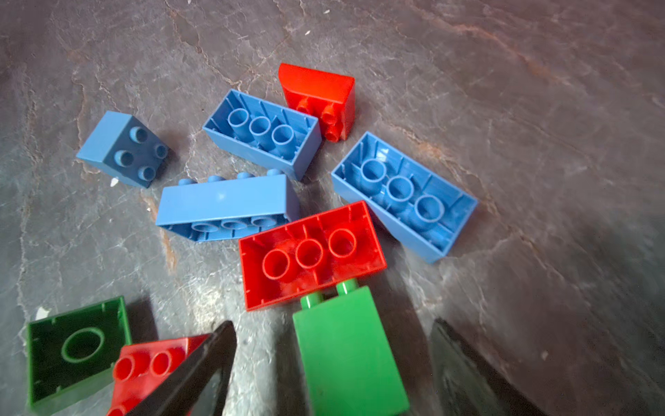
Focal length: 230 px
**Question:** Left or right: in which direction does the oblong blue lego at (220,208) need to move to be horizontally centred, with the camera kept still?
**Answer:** right

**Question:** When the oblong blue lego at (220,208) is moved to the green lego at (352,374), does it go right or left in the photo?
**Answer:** right

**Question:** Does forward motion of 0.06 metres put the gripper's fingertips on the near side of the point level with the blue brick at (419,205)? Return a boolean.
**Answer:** false

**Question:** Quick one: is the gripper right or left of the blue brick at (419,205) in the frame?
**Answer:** left

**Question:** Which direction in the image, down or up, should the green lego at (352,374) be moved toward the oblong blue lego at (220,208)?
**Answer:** up

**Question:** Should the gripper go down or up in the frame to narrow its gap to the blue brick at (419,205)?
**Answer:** up

